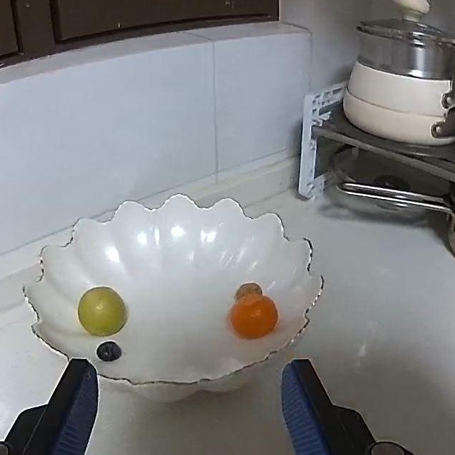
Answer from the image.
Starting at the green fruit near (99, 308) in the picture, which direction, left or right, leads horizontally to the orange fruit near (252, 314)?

Right

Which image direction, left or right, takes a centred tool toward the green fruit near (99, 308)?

Left

